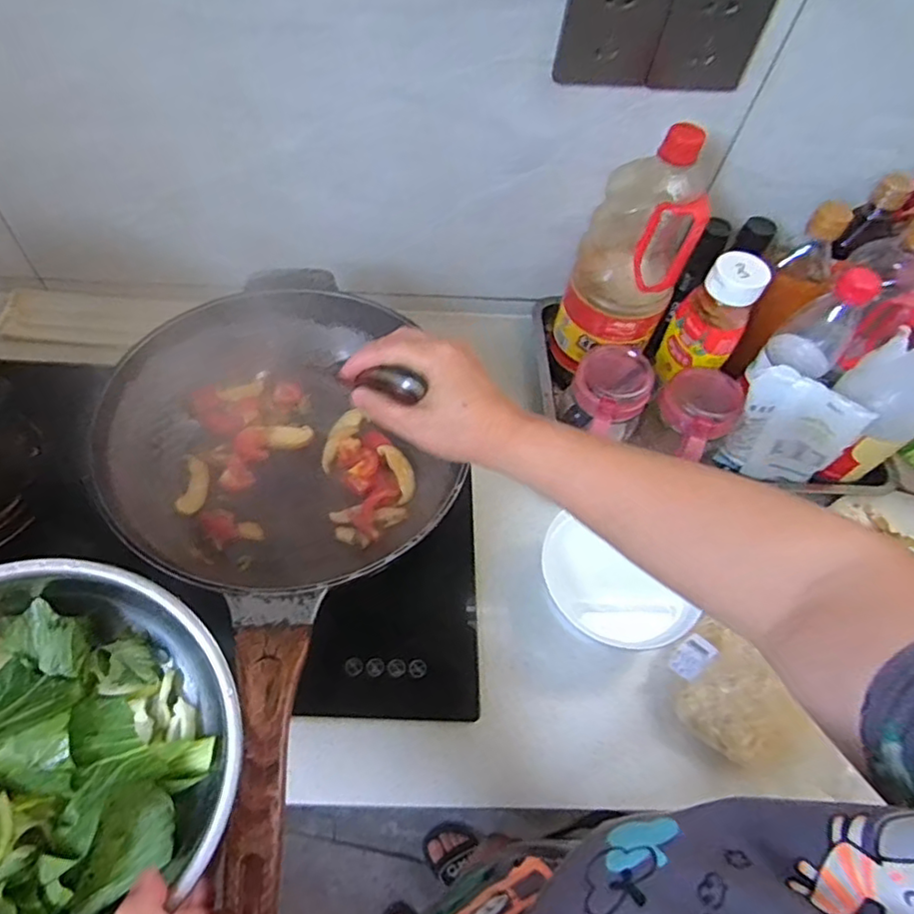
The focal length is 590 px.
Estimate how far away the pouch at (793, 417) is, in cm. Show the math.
Edges: (749, 380), (861, 435)
Real size ≈ 12.7 cm
Size in the image = √((861 - 749)² + (435 - 380)²) = 125 px
Distance = focal length · real size / size in the image = 590 · 12.7 / 125 = 59.9 cm
